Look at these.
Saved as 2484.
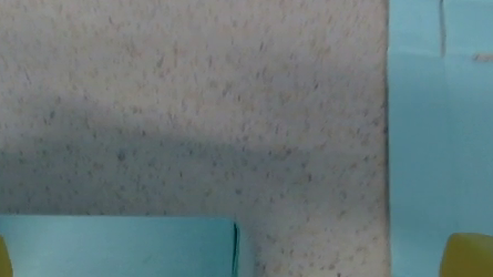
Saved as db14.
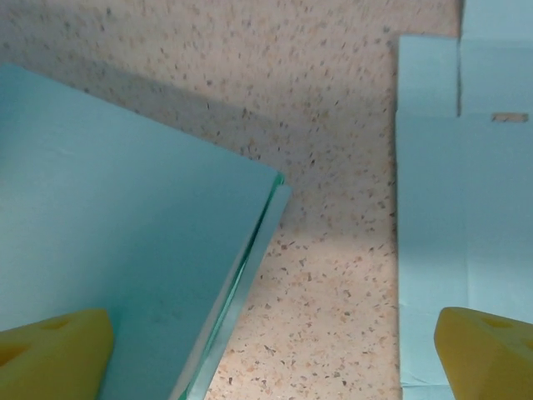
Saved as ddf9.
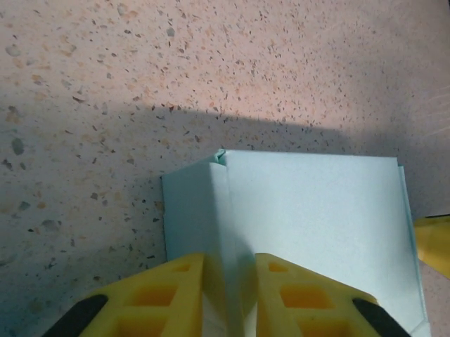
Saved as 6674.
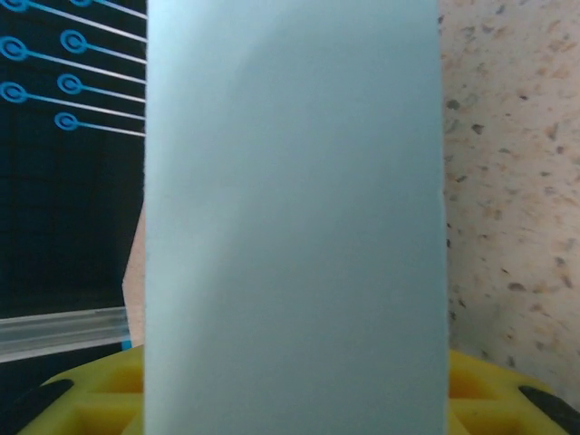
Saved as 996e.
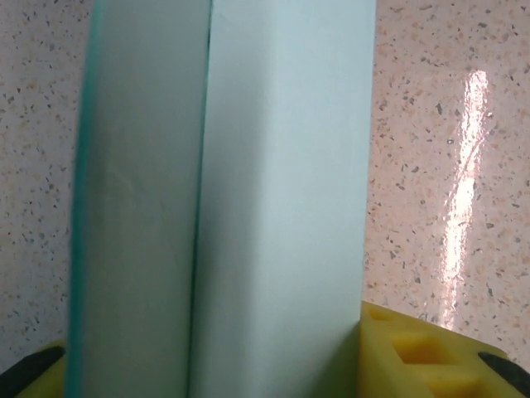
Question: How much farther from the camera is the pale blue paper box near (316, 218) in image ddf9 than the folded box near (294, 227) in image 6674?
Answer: 7 cm

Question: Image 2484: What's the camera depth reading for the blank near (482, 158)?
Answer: roughly 26 cm

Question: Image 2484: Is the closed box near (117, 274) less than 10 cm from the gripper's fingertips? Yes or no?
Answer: yes

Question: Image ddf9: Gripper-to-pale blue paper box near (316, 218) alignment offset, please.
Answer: 4 cm to the right, 0 cm up

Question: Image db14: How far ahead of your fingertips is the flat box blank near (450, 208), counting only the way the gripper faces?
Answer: roughly 9 cm

